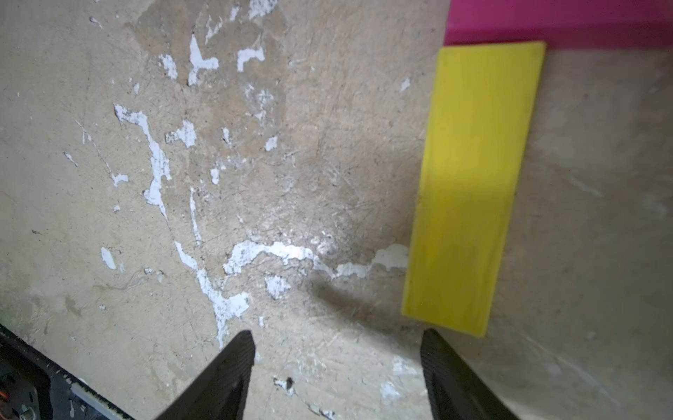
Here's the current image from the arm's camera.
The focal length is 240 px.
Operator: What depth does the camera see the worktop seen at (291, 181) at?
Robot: 11.5 cm
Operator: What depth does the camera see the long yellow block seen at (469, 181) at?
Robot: 7.8 cm
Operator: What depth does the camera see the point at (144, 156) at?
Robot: 14.5 cm
